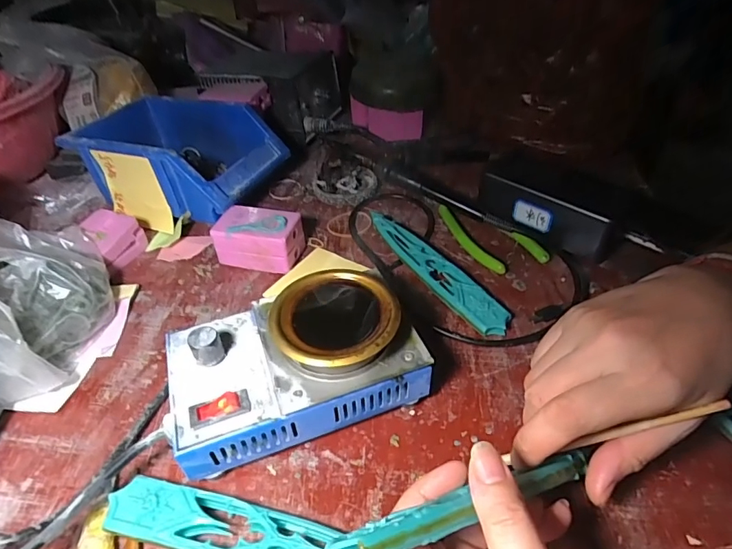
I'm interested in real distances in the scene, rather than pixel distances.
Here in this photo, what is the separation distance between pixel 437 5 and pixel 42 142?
53.4cm

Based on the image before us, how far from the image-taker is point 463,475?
0.722 ft

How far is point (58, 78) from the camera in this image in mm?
514

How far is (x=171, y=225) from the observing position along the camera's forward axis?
1.462 ft

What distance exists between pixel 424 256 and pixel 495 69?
273 millimetres

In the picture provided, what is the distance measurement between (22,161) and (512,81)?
534 millimetres

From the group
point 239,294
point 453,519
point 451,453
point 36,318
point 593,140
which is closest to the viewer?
point 453,519

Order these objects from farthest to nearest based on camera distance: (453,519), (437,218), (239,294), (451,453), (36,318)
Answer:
(437,218)
(239,294)
(36,318)
(451,453)
(453,519)

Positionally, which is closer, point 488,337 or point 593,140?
point 488,337

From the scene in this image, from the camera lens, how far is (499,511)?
177 mm

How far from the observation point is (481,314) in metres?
0.344

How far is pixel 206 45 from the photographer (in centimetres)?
70.3

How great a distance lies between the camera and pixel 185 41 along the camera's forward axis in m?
0.660

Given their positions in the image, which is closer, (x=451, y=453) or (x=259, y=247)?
(x=451, y=453)

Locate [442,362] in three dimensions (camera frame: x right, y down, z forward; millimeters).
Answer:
(55, 64, 327)

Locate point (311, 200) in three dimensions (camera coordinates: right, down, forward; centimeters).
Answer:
(-5.8, -8.0, 49.2)

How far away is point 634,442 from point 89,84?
60.3 cm

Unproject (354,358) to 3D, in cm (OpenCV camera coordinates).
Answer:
(-0.6, 4.7, 25.3)

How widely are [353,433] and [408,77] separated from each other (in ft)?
1.372

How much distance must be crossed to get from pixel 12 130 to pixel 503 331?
0.510 meters

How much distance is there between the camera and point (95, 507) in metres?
0.251

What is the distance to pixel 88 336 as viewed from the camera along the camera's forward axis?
34.5 centimetres
